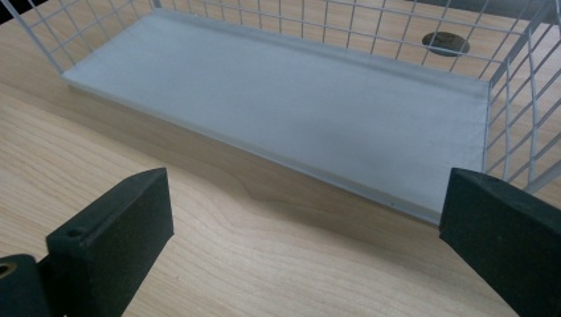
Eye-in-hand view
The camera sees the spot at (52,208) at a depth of 22.3 cm.
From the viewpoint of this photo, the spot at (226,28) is 33.0 cm away.
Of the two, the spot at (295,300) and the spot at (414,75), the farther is the spot at (414,75).
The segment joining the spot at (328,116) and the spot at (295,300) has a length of 14.5 cm.
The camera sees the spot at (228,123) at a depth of 24.6 cm.
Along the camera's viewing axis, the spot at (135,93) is 27.6 cm out.
